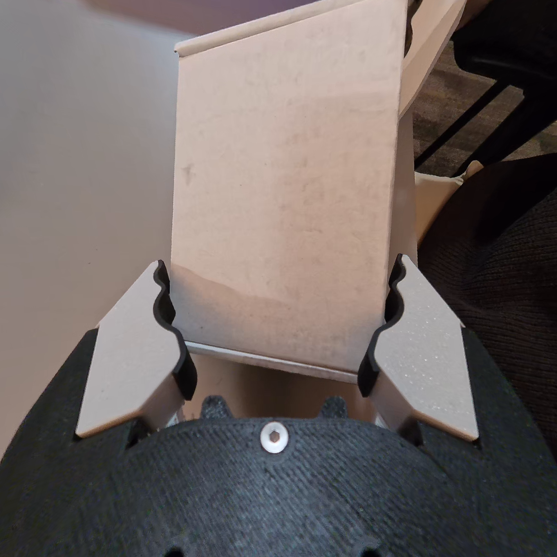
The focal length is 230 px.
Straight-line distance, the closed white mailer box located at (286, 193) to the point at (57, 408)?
101 mm
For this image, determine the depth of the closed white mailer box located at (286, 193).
101 mm
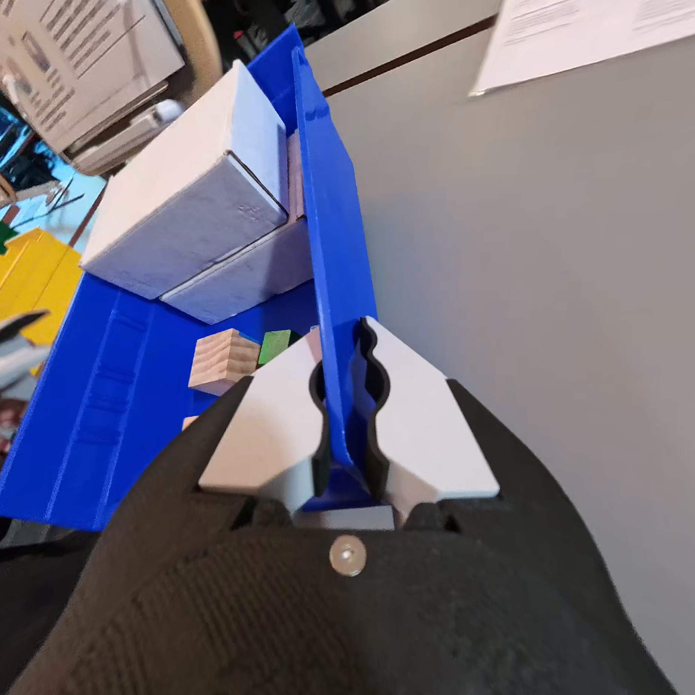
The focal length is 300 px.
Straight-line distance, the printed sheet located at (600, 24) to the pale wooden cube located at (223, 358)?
407 mm
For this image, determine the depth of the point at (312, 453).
71 mm
